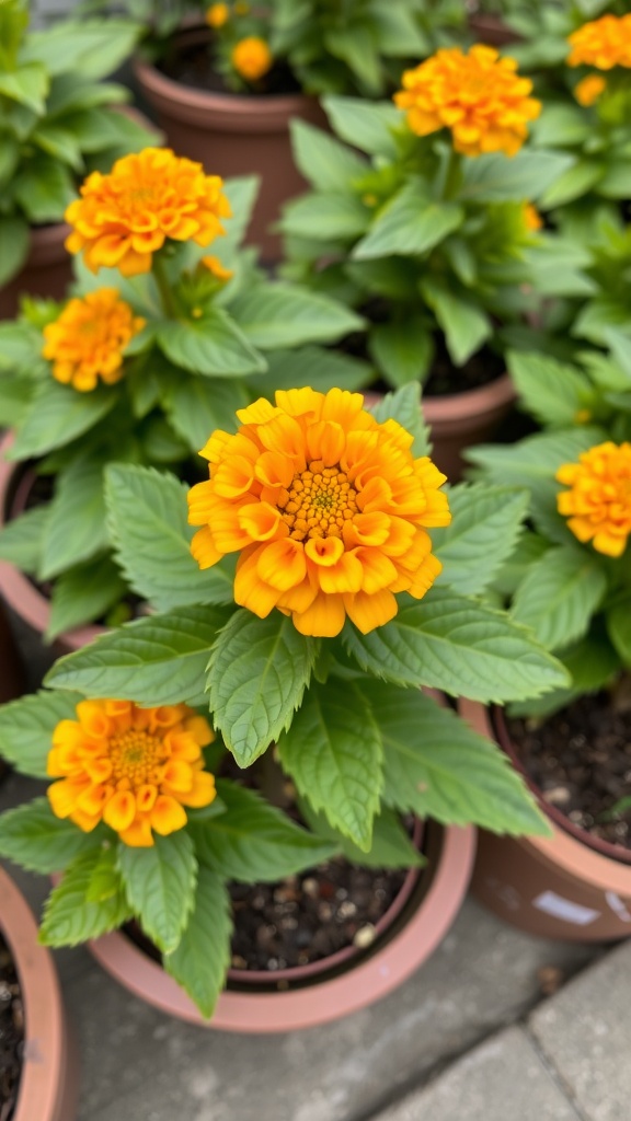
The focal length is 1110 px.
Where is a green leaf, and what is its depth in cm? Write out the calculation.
Pixel: (457, 650)
Endpoints: (345, 633), (562, 670)
Apparent size = sqrt((562 - 345)**2 + (670 - 633)**2) = 220 px
Physical size ~ 7.2 cm
Distance = focal length * physical size / apparent size = 1110 * 7.2 / 220 = 36.3 cm
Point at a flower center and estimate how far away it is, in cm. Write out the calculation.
Pixel: (319, 503)
Endpoints: (296, 540), (340, 467)
Apparent size = sqrt((340 - 296)**2 + (540 - 467)**2) = 85 px
Physical size ~ 2.5 cm
Distance = focal length * physical size / apparent size = 1110 * 2.5 / 85 = 32.6 cm
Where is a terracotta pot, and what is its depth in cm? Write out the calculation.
Pixel: (332, 984)
Endpoints: (161, 1008), (460, 903)
Apparent size = sqrt((460 - 161)**2 + (1008 - 903)**2) = 317 px
Physical size ~ 14.1 cm
Distance = focal length * physical size / apparent size = 1110 * 14.1 / 317 = 49.4 cm
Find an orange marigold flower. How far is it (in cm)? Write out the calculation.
Pixel: (319, 511)
Endpoints: (207, 445), (434, 580)
Apparent size = sqrt((434 - 207)**2 + (580 - 445)**2) = 264 px
Physical size ~ 7.8 cm
Distance = focal length * physical size / apparent size = 1110 * 7.8 / 264 = 32.8 cm
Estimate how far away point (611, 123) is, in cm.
69.7
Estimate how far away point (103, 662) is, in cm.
36.8
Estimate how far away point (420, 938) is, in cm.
50.2
